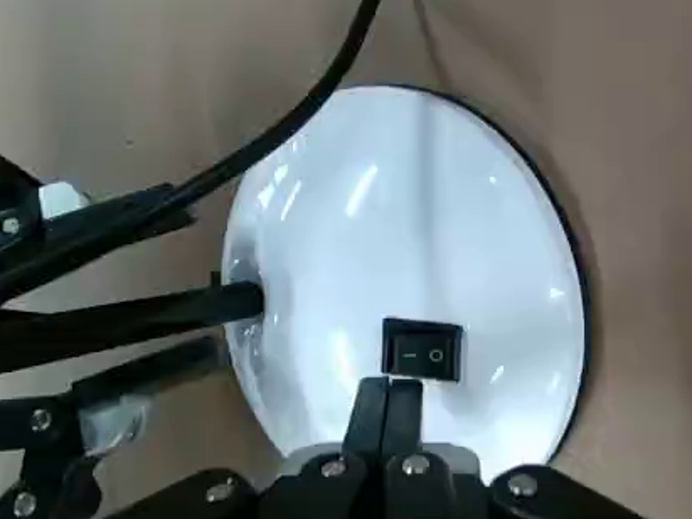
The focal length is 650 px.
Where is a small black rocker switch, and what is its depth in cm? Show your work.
Location: (423, 353)
Endpoints: (383, 346), (460, 353)
Apparent size = sqrt((460 - 383)^2 + (353 - 346)^2) = 77 px
Actual size: about 2.1 cm
Depth = focal length * actual size / apparent size = 650 * 2.1 / 77 = 17.7 cm
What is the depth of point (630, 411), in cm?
16.4
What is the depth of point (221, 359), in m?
0.256
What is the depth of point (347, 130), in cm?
20.2
